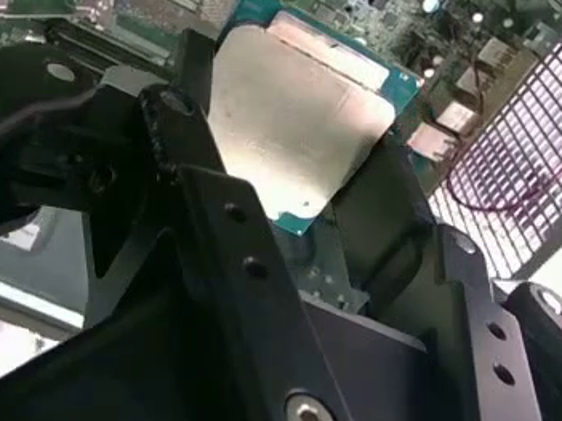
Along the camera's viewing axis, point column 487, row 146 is 0.316 metres out.
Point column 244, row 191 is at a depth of 0.095 metres.
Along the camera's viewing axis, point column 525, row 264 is 0.243 metres out.
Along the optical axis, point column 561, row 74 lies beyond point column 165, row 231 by 0.193 metres.
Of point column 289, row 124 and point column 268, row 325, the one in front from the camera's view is point column 268, row 325.
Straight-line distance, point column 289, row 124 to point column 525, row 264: 0.138 metres.
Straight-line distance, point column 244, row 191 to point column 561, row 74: 0.236 metres.
